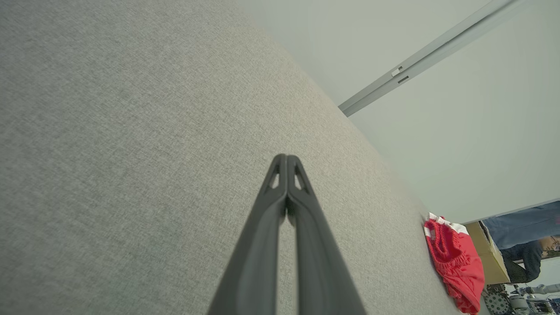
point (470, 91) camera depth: 0.68 m
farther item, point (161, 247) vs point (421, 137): point (421, 137)
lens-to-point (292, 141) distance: 0.26 m
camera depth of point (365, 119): 0.82 m
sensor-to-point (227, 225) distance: 0.16 m
